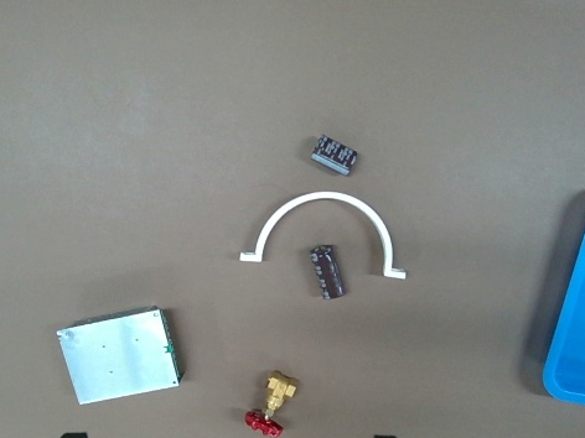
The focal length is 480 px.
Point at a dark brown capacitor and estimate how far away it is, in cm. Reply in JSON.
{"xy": [324, 259], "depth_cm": 56.8}
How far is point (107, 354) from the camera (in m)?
0.581
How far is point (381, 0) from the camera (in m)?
0.537
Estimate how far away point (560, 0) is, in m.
0.534
